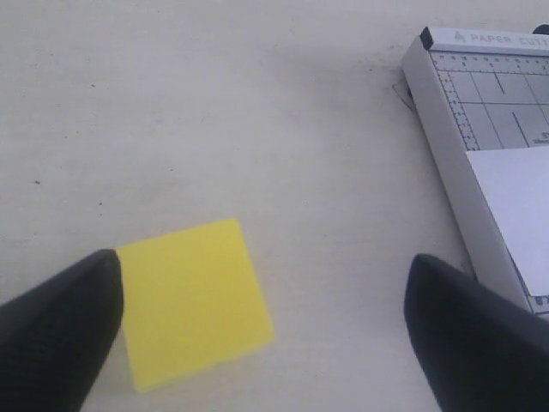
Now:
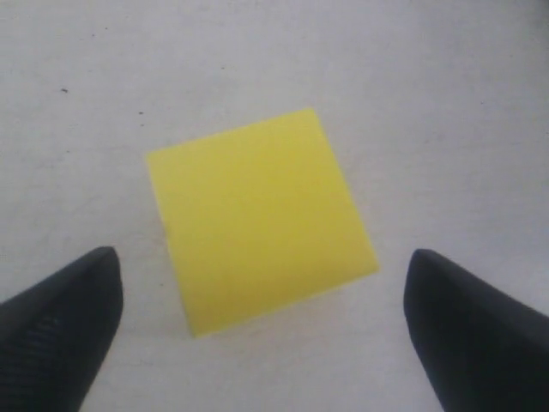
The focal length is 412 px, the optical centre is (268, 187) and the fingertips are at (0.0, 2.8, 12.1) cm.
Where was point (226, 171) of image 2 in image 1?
[170, 266]
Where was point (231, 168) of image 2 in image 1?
[173, 264]
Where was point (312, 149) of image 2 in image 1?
[233, 252]
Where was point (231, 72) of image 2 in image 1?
[176, 174]
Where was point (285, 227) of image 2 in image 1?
[209, 309]
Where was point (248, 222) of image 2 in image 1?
[183, 305]
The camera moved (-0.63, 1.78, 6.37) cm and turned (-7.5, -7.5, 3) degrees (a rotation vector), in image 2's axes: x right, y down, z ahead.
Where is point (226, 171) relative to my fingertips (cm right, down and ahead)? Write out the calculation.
Same point in image 1: (170, 266)
Lens distortion: small
Without the rotation = (170, 266) rotated by (7.5, 7.5, -3) degrees = (229, 213)
Disparity in y = 213 - 171 = 42 px
Pixels from centre = 213 - 187 = 26 px
Depth = (focal length · move down - pixels from centre · move ahead) / disparity = (412 · 1.78 - 26 · 6.37) / 42 = (733.36 - 165.62) / 42 = 567.74 / 42 = 13.5 cm
Right of the camera = (x - centre x) · depth / focal length = (226 - 268) · 13.5 / 412 = -1.4 cm
Down from the camera = (y - centre y) · depth / focal length = (171 - 187) · 13.5 / 412 = -0.5 cm
From the fingertips = (right, down, depth) - fingertips = (-1.4, -0.5, 13.5) - (0.0, 2.8, 12.1) = (-1.4, -3.3, 1.4) cm
Between the fingers? no
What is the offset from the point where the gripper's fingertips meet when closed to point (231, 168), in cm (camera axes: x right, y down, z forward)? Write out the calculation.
Same point in image 1: (173, 264)
Lens distortion: small
Without the rotation = (173, 264) rotated by (7.5, 7.5, -3) degrees = (232, 211)
Disparity in y = 211 - 168 = 43 px
Pixels from centre = 211 - 187 = 24 px
Depth = (focal length · move down - pixels from centre · move ahead) / disparity = (412 · 1.78 - 24 · 6.37) / 43 = (733.36 - 152.88) / 43 = 580.48 / 43 = 13.5 cm
Right of the camera = (x - centre x) · depth / focal length = (231 - 268) · 13.5 / 412 = -1.2 cm
Down from the camera = (y - centre y) · depth / focal length = (168 - 187) · 13.5 / 412 = -0.6 cm
From the fingertips = (right, down, depth) - fingertips = (-1.2, -0.6, 13.5) - (0.0, 2.8, 12.1) = (-1.2, -3.4, 1.4) cm
Between the fingers? no
